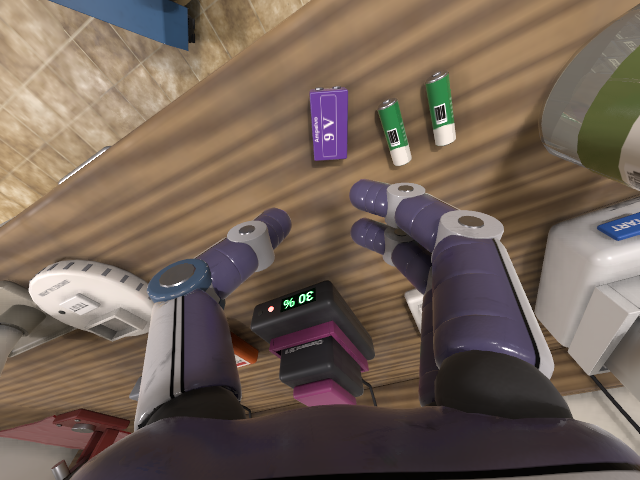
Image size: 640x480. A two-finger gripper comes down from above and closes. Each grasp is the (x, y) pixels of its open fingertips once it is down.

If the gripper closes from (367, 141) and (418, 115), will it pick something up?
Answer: Yes

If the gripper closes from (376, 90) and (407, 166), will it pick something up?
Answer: Yes

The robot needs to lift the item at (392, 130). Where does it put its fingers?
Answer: [[371, 143], [416, 120]]

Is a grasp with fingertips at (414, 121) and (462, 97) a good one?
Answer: Yes

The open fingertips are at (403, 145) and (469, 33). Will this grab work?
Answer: No

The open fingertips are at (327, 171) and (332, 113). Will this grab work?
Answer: No

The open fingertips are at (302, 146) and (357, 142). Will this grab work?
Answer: Yes

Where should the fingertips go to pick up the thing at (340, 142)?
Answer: [[298, 124], [360, 121]]

